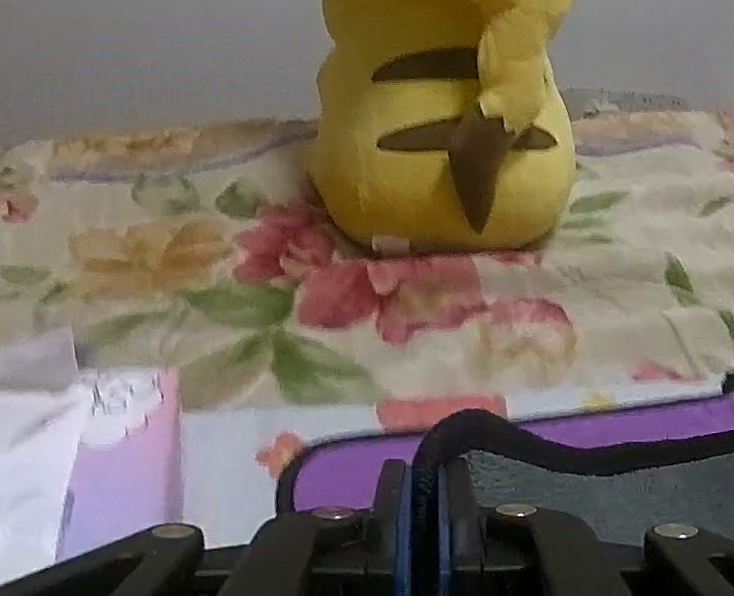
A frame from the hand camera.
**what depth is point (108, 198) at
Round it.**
It's 70 centimetres away.

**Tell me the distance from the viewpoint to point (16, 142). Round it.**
149 centimetres, roughly.

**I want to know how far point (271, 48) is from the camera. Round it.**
Looks like 148 centimetres.

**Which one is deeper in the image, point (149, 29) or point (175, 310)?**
That would be point (149, 29).

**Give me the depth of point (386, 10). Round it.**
Estimated at 56 centimetres.

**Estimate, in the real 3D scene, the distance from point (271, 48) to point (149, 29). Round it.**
I get 26 centimetres.

